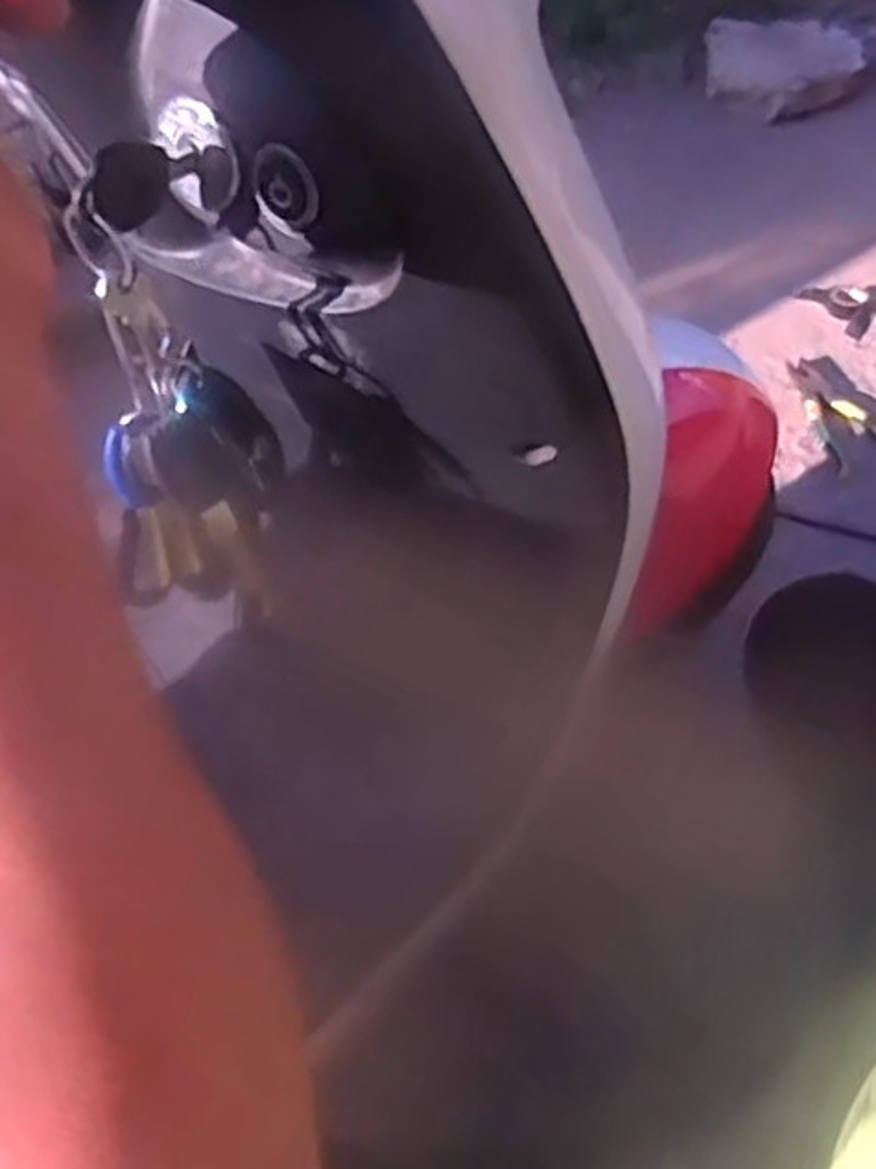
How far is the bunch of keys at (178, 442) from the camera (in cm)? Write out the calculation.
Opposite edges: (136, 273), (149, 605)
Physical span ≈ 12.8 cm
Span in pixels = sqrt((149 - 136)^2 + (605 - 273)^2) = 332 px
Focal length ≈ 1060 px
Distance from the camera = focal length * physical span / span in pixels = 1060 * 12.8 / 332 = 40.9 cm
